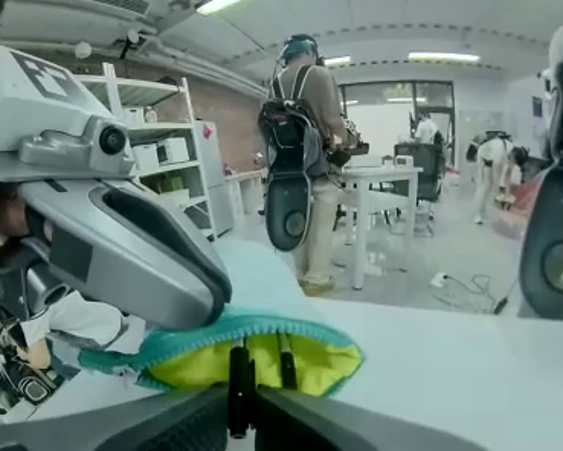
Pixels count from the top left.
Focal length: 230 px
The point at column 208, row 217 lies at roughly 9.4ft from the camera.
Taking depth into account, the point at column 116, row 285 and the point at column 121, row 81 are 7.9ft apart.
Along the camera's viewing axis, the point at column 121, row 81 is 5.4ft out.
The point at column 180, row 70 lies at roughly 10.2ft from the camera.
For the point at column 116, row 285 versus the point at column 104, row 99, closer to the camera is the point at column 116, row 285.
